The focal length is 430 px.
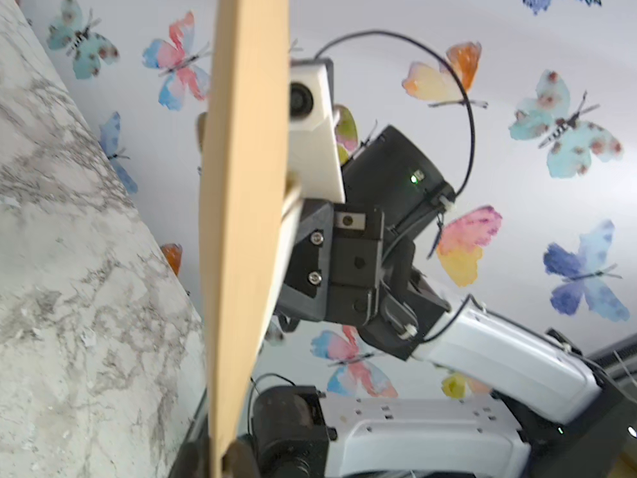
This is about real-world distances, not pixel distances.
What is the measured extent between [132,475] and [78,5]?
69.1 centimetres

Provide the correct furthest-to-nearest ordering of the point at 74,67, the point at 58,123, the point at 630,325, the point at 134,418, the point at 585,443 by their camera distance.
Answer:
the point at 630,325
the point at 74,67
the point at 58,123
the point at 585,443
the point at 134,418

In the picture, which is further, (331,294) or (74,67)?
(74,67)

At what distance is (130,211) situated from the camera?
2.149 ft

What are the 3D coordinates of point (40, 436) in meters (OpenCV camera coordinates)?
(-0.213, 0.144, 0.298)

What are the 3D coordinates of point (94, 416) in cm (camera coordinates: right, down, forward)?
(-20.4, 15.4, 36.6)

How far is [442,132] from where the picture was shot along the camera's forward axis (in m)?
0.717

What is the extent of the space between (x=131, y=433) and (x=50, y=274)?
170mm

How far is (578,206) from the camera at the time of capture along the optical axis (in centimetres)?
73.7

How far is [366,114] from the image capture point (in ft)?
2.334

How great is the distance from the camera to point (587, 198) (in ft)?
2.408

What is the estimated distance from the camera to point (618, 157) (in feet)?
2.364

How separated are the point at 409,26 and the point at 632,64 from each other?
283 millimetres

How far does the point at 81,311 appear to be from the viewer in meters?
0.414

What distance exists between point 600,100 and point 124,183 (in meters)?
0.727

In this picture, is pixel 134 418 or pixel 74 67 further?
pixel 74 67

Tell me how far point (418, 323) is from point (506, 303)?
460 millimetres

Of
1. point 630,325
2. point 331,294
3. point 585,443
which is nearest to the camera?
point 331,294

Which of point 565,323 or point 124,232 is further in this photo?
point 565,323

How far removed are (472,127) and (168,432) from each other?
0.580 m

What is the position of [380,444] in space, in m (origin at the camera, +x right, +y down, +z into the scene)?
(0.050, 0.179, 0.445)

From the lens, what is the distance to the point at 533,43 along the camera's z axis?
688 mm

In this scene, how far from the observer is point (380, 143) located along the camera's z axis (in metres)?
0.315
